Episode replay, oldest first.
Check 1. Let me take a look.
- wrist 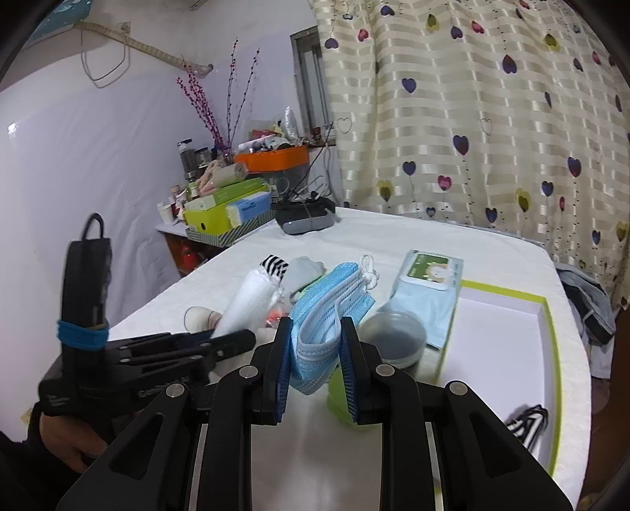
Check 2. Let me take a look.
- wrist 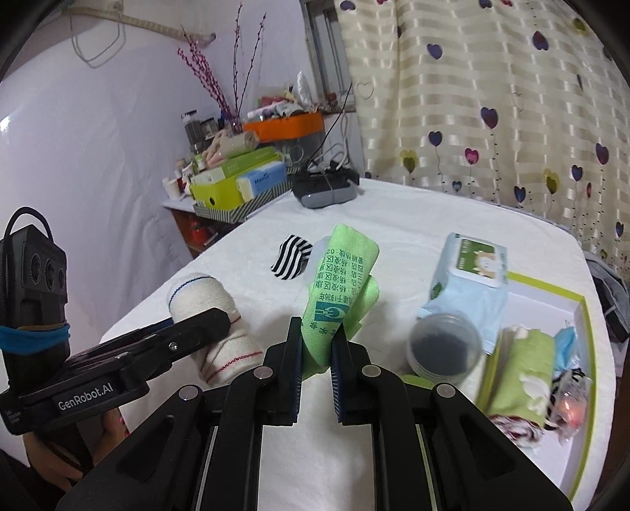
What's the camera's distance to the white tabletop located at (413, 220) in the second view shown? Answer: 0.438 meters
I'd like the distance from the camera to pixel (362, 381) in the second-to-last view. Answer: 0.073 meters
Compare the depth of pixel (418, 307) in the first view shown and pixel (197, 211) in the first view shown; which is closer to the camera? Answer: pixel (418, 307) in the first view shown
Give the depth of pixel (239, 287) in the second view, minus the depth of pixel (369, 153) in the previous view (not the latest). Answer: -0.336 meters
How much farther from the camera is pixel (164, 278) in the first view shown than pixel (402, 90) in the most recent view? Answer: 0.584 meters
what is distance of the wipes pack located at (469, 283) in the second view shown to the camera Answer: 0.207 meters
